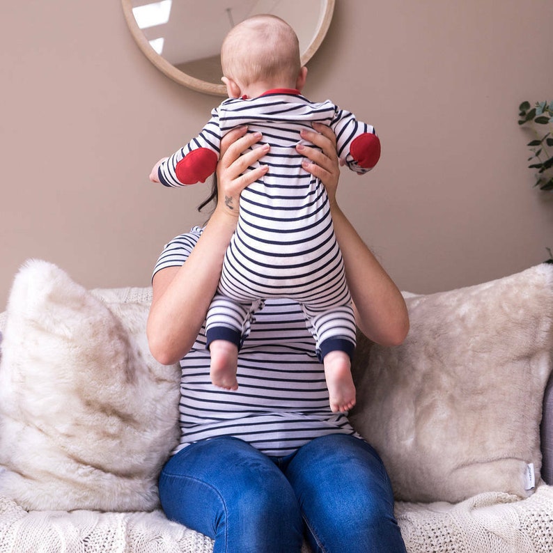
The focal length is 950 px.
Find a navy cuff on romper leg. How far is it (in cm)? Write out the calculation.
Pixel: (336, 347)
Opposite edges: (317, 350), (354, 345)
Size in pixels = sqrt((354 - 317)**2 + (350 - 345)**2) = 37 px
Physical size ~ 5.9 cm
Distance from the camera = focal length * physical size / size in pixels = 950 * 5.9 / 37 = 151.5 cm
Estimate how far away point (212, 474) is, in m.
1.49
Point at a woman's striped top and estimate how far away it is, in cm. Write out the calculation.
Pixel: (262, 379)
Opposite edges: (164, 248), (302, 444)
Size in pixels = sqrt((302 - 164)**2 + (444 - 248)**2) = 240 px
Physical size ~ 41.6 cm
Distance from the camera = focal length * physical size / size in pixels = 950 * 41.6 / 240 = 164.7 cm
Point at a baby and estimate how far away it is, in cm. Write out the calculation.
Pixel: (278, 205)
Opposite edges: (258, 15), (333, 411)
Size in pixels = sqrt((333 - 258)**2 + (411 - 15)**2) = 403 px
Physical size ~ 64.2 cm
Distance from the camera = focal length * physical size / size in pixels = 950 * 64.2 / 403 = 151.3 cm
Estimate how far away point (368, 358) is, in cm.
186.4
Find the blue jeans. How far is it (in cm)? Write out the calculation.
Pixel: (283, 496)
Opposite edges: (159, 486), (391, 505)
Size in pixels = sqrt((391 - 159)**2 + (505 - 486)**2) = 233 px
Physical size ~ 35.8 cm
Distance from the camera = focal length * physical size / size in pixels = 950 * 35.8 / 233 = 146.0 cm
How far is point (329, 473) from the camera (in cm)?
148.6
